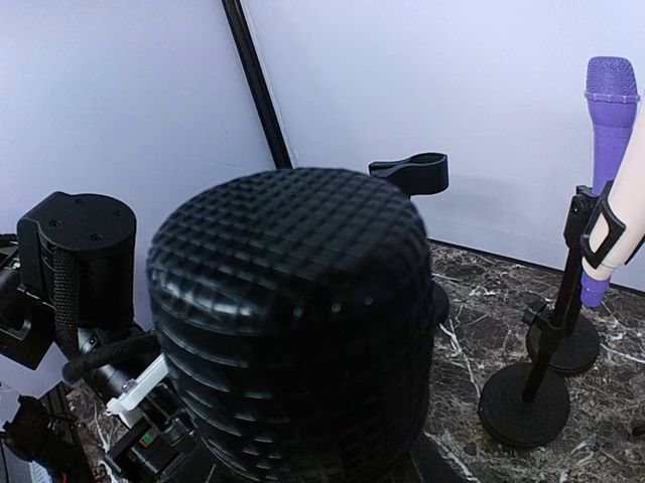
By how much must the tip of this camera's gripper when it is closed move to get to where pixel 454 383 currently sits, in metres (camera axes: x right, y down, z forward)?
(0.177, 0.126, 0.292)

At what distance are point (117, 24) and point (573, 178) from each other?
84.2cm

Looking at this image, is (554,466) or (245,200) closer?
(245,200)

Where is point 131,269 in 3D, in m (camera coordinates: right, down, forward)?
(-0.103, 0.015, 0.178)

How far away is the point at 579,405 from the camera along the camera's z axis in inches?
11.51

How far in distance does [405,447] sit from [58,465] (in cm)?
57.8

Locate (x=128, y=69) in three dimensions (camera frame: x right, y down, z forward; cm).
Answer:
(-36.1, -33.7, 55.0)

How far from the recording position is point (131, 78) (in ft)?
1.834

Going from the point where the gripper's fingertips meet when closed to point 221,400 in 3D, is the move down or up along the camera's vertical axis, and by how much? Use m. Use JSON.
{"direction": "up", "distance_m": 0.025}

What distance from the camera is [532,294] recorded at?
458mm

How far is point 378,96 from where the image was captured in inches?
22.81

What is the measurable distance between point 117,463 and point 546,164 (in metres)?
0.588

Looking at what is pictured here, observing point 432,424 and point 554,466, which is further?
point 554,466

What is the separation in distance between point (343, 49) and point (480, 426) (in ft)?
2.069

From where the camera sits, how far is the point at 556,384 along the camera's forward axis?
0.313 m

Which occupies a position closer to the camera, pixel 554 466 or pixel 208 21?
pixel 554 466

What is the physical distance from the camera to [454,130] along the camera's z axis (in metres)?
0.515

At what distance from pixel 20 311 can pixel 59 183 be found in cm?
46.2

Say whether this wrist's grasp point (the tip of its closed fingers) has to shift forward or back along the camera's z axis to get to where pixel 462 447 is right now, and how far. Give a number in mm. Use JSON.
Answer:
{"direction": "back", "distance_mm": 30}

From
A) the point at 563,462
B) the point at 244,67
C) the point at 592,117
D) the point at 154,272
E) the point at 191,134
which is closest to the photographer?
the point at 154,272

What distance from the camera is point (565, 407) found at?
0.946ft

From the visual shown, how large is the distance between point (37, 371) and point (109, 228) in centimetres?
63.8

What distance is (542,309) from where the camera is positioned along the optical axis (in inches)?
10.51

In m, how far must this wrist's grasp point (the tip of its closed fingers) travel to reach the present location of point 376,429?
0.042

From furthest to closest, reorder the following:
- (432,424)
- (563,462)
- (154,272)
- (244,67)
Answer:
(244,67) → (563,462) → (432,424) → (154,272)

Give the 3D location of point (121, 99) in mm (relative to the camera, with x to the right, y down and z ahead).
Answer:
(-369, -276, 556)

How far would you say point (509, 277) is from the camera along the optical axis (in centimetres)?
50.4
